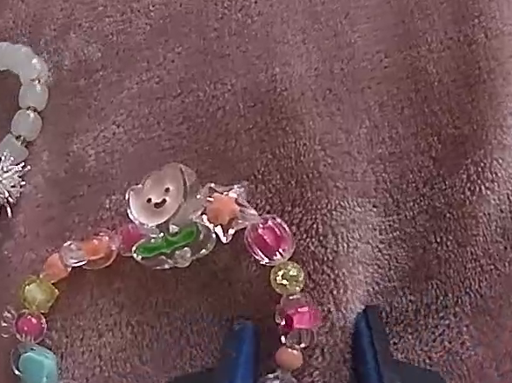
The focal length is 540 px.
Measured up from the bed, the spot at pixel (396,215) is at 0 inches.
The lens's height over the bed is 5 inches.
